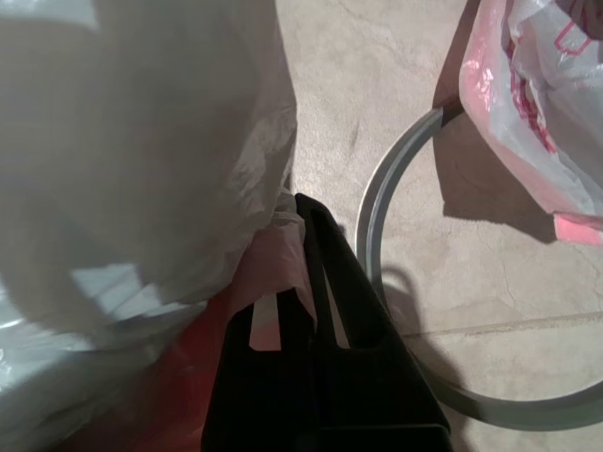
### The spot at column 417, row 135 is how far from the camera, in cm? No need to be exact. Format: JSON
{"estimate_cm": 32}

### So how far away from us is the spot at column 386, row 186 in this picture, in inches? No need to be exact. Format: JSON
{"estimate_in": 13}

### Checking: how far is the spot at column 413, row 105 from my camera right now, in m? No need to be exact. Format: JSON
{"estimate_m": 0.33}

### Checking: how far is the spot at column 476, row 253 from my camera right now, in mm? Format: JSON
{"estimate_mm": 347}

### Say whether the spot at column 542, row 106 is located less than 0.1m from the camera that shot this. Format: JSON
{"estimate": false}

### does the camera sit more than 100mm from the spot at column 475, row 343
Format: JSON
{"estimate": true}

